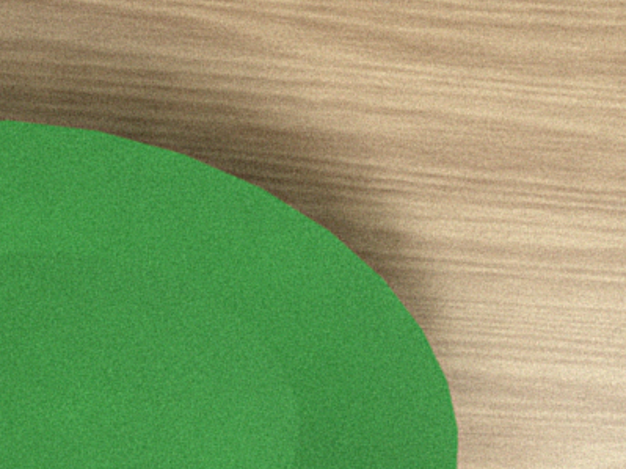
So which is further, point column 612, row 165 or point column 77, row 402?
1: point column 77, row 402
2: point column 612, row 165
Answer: 1
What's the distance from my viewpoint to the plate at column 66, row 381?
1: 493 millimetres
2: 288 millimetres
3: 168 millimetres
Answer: 2
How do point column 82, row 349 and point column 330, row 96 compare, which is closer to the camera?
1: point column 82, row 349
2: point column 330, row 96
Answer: 2
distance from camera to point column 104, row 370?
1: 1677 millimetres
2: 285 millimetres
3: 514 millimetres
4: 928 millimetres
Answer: 2
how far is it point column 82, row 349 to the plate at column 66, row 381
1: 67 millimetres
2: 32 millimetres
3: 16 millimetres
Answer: 3
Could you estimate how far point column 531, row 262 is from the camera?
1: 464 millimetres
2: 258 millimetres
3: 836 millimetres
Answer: 2
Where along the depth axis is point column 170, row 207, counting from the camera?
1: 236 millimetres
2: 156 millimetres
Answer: 1
